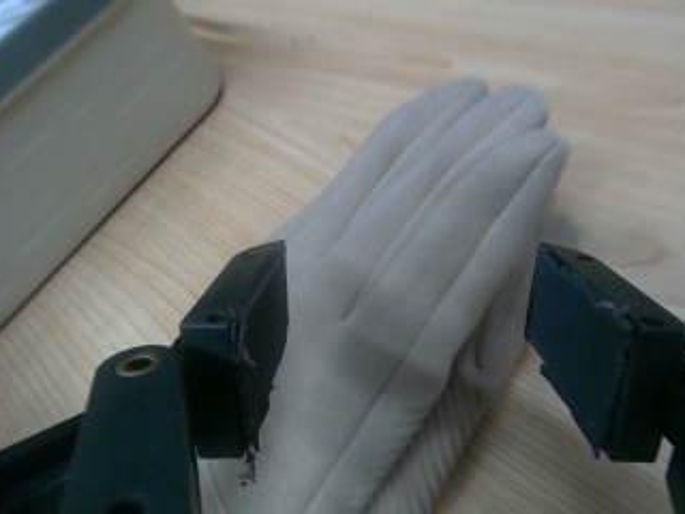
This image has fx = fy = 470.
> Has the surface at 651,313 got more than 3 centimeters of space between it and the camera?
Yes
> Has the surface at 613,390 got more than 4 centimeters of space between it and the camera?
Yes
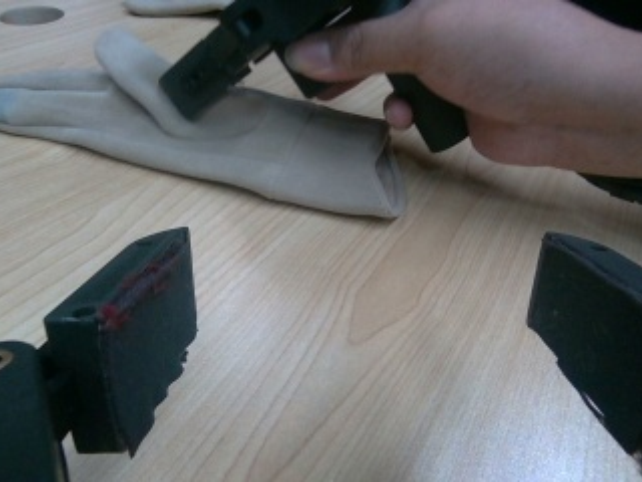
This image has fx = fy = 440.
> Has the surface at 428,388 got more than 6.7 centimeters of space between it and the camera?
Yes
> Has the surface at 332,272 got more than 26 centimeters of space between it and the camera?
No
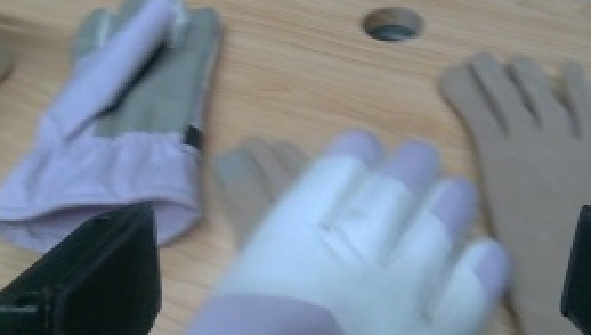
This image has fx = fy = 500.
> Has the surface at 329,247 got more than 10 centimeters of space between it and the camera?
Yes
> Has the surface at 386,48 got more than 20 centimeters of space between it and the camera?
Yes
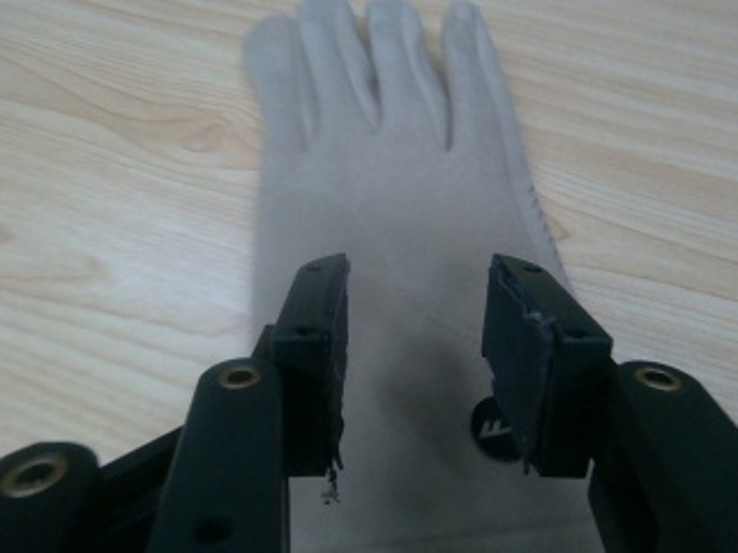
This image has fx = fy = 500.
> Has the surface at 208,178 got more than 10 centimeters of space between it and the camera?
Yes
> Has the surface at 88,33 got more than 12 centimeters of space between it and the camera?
Yes
